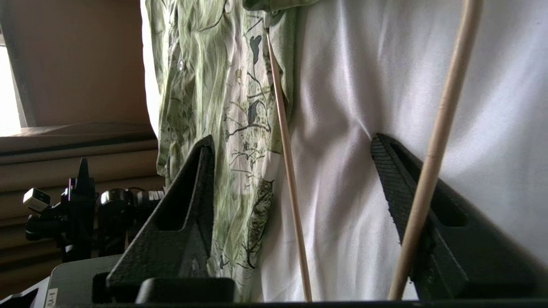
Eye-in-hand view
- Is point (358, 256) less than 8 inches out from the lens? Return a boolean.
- true
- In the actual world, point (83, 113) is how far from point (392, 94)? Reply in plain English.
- Just about 65.3 inches.
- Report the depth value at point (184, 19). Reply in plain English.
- Point (184, 19) sits about 12.7 inches away.
